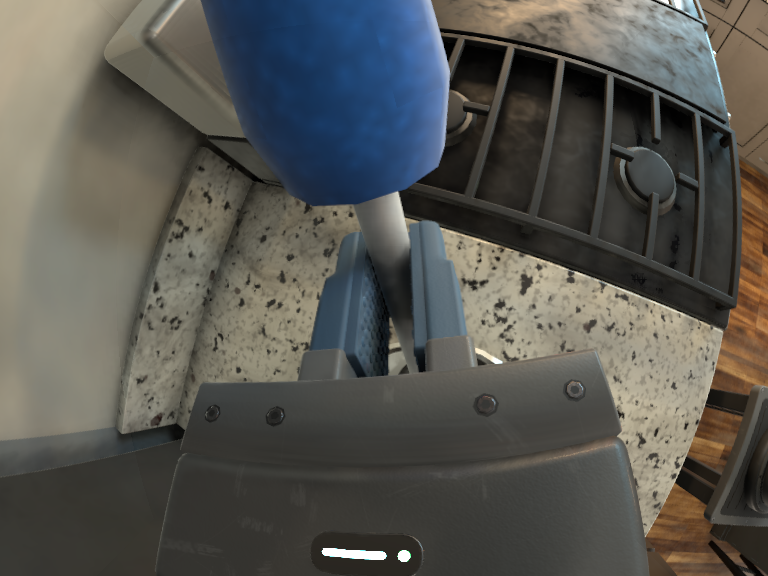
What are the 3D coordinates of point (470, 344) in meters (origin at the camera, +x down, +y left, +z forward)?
(0.013, -0.020, 0.076)

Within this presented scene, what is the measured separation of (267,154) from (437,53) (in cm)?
4.2

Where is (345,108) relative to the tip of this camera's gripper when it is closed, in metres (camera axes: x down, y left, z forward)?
(-0.023, 0.012, -0.077)

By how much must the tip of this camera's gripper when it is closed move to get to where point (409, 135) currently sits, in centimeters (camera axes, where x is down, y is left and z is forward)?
(-2.1, 0.1, -6.8)

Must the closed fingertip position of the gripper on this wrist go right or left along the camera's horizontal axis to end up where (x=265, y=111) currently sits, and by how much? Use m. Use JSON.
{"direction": "left", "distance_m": 0.028}

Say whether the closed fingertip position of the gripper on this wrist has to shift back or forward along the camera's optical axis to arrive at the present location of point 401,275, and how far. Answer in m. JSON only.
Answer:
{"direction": "back", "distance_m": 0.019}

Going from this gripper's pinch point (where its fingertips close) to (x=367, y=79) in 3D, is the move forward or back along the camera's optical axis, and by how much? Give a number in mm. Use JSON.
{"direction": "back", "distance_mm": 80}

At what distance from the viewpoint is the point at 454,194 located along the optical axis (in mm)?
320

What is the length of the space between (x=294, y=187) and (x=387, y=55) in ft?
0.122

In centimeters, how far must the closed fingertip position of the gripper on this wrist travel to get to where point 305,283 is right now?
26.8

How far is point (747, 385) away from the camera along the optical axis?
0.839 metres

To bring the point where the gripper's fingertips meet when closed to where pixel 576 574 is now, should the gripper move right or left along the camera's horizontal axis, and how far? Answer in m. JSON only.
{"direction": "right", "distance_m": 0.024}

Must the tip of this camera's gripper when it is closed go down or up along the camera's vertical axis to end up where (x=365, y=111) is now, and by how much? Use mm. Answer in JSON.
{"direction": "up", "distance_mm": 23}

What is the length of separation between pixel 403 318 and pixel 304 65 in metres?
0.098

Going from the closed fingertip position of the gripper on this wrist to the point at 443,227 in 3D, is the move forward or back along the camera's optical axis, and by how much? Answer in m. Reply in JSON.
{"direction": "forward", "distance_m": 0.237}

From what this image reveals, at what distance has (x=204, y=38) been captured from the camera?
7.18 inches

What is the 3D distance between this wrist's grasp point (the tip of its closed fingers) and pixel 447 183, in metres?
0.258

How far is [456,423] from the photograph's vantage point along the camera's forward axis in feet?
0.191

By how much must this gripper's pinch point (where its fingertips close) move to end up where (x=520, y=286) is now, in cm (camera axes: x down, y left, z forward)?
(0.7, -13.1, 19.3)

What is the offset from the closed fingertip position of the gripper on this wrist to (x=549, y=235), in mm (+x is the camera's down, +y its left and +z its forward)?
(-46, -166, 191)
